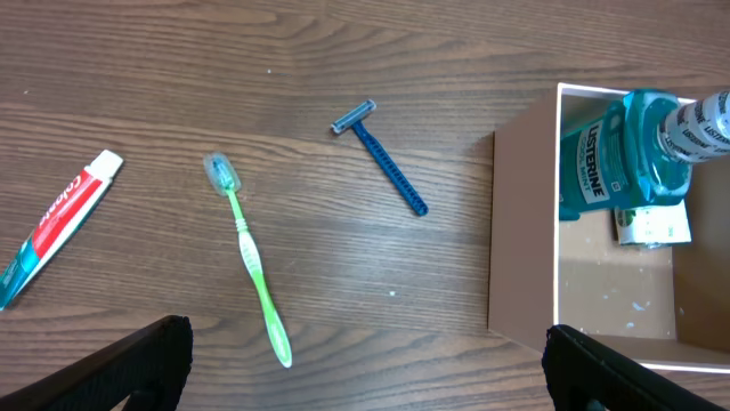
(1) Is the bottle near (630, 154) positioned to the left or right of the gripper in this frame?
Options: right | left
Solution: right
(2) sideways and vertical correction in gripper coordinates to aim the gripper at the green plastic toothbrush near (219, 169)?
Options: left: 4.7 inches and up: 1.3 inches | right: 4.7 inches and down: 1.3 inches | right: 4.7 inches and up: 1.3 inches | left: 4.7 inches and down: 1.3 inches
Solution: left: 4.7 inches and down: 1.3 inches
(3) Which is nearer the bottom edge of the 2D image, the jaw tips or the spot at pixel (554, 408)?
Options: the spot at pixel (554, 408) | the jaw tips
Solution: the spot at pixel (554, 408)
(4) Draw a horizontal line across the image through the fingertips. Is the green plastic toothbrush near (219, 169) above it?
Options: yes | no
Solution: yes
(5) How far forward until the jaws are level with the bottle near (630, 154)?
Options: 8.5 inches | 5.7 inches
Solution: 5.7 inches
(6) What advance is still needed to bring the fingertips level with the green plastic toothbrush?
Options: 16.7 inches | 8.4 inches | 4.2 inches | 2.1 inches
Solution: 8.4 inches
